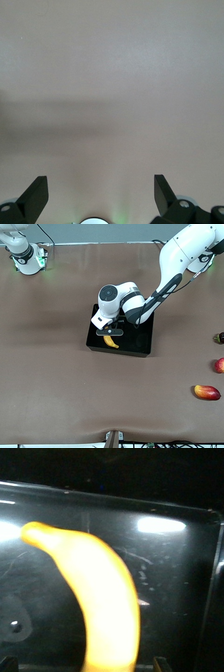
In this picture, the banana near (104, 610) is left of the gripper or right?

Right.

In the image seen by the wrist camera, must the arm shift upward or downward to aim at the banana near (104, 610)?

Up.

